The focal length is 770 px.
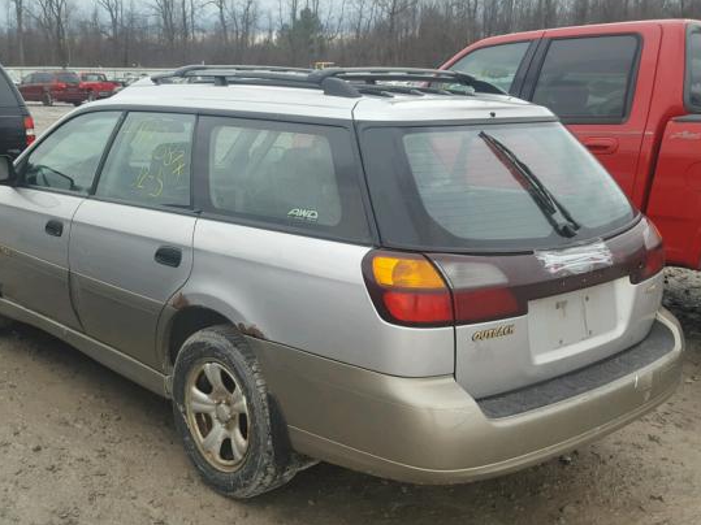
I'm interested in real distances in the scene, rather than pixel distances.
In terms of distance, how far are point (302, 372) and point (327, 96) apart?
113cm

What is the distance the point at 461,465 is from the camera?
8.32ft

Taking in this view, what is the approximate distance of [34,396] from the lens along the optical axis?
4.20m

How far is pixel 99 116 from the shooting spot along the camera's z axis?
13.4 ft

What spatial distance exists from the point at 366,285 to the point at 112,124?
2046mm

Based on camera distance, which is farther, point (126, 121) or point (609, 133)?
point (609, 133)

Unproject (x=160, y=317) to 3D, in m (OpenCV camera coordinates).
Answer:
(-0.84, 0.24, 3.36)

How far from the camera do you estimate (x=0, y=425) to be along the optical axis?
3.83 metres

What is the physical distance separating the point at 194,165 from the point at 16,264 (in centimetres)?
168

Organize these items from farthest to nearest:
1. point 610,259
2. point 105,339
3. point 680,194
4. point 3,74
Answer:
point 3,74 > point 680,194 > point 105,339 > point 610,259

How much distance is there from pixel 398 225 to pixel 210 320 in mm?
1043

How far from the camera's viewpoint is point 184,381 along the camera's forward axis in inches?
130

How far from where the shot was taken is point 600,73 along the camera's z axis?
17.6 ft

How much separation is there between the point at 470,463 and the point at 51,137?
3.15 meters

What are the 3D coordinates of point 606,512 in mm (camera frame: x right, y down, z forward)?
(1078, 1054, 3263)

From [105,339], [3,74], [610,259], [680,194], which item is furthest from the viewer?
[3,74]

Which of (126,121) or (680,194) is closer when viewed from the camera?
(126,121)

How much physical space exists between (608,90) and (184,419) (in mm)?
3650

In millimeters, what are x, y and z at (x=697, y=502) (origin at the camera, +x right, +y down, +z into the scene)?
(1497, 1035, 3355)

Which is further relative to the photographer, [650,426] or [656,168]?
[656,168]

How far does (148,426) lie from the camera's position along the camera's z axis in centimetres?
392

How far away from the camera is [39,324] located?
4364 mm

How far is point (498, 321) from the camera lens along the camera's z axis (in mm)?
2614
